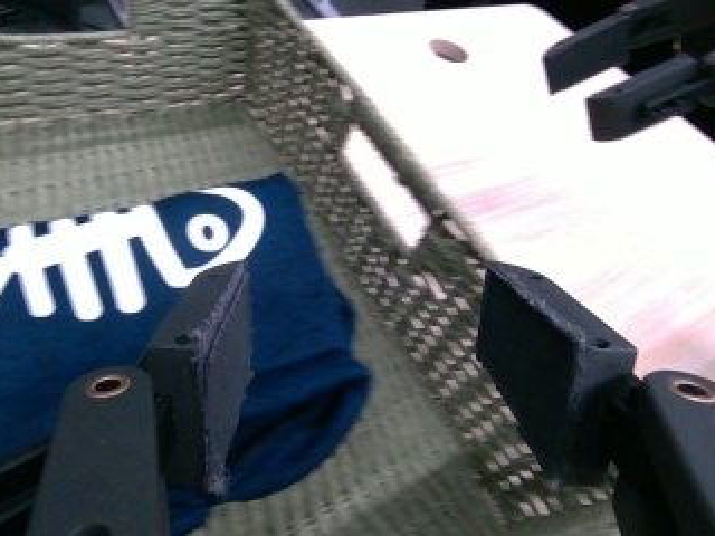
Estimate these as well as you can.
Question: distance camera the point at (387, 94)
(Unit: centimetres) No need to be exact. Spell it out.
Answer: Fifty centimetres

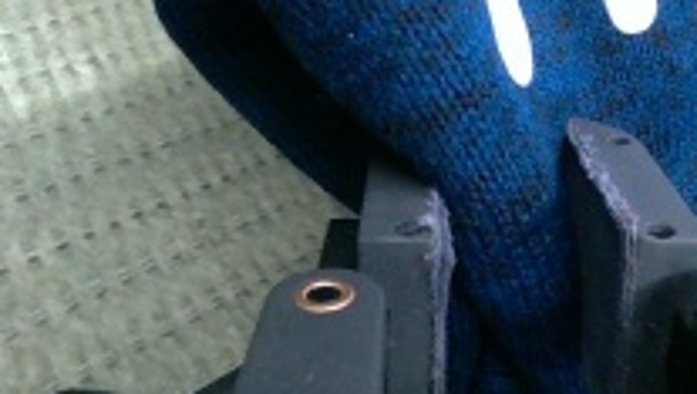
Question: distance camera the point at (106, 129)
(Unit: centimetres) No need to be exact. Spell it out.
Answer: Thirty-two centimetres

